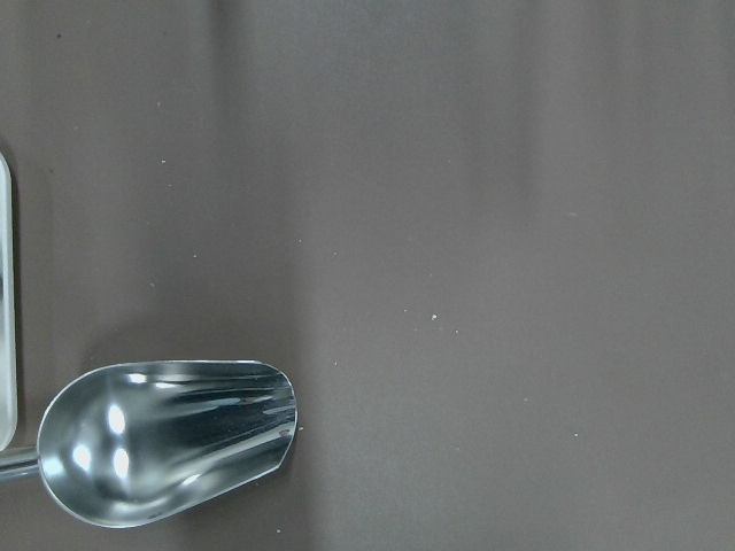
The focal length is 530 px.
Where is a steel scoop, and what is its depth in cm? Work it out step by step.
Position in the image: (172, 442)
Edge pixels: (160, 362), (171, 514)
Apparent span = √((171 − 160)² + (514 − 362)²) = 152 px
Physical span ≈ 9.3 cm
Depth = focal length × physical span ÷ apparent span = 530 × 9.3 ÷ 152 = 32.4 cm
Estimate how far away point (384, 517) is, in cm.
35.3
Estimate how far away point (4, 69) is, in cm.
34.3
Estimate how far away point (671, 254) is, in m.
0.34
